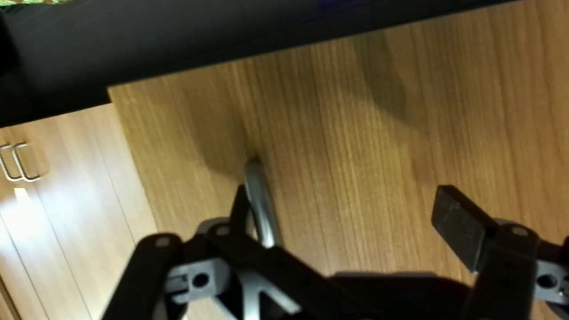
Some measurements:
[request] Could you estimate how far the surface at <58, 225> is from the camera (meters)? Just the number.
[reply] 0.747
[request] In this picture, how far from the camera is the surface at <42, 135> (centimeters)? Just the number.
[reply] 69.1
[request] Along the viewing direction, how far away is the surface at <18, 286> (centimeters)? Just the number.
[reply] 93.2
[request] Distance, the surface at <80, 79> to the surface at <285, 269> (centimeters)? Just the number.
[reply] 115.4
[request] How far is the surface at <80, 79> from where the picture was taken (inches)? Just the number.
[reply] 39.8
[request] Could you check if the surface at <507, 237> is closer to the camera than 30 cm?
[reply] Yep
